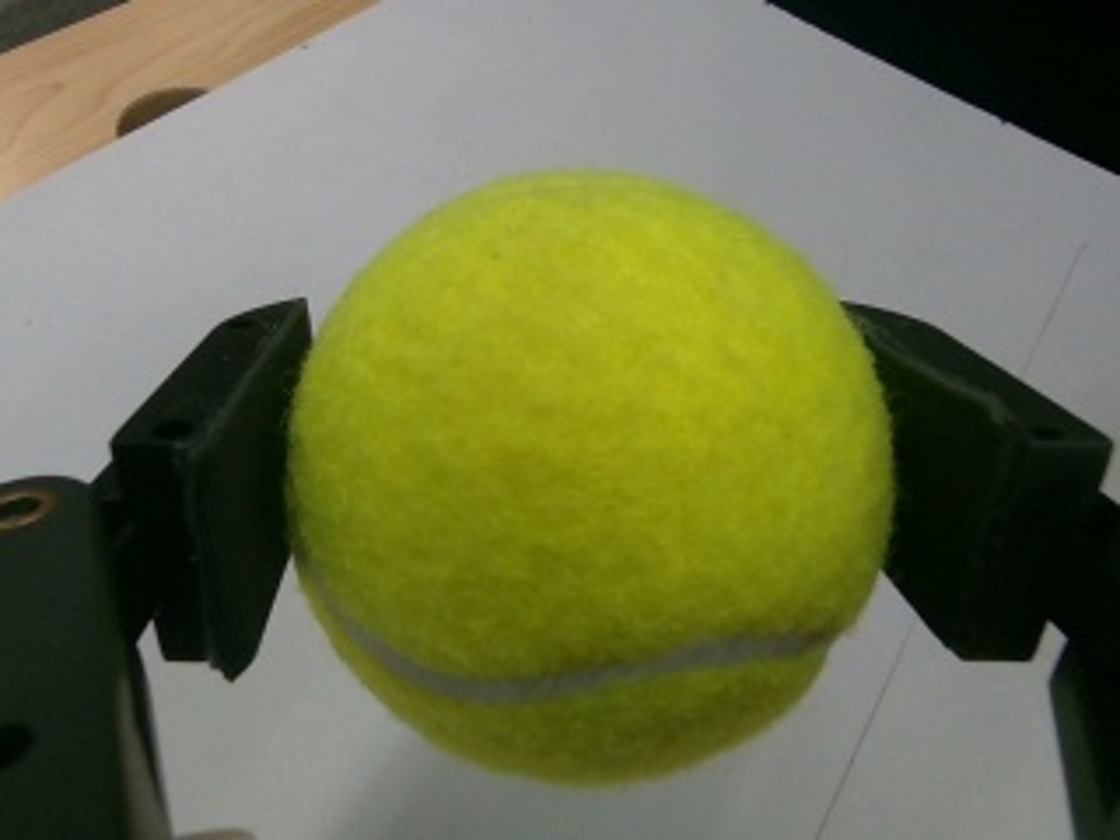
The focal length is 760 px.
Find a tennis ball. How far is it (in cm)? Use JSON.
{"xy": [593, 481], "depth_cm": 7.0}
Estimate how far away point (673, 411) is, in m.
0.07
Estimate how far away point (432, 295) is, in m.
0.08
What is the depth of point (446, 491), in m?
0.07
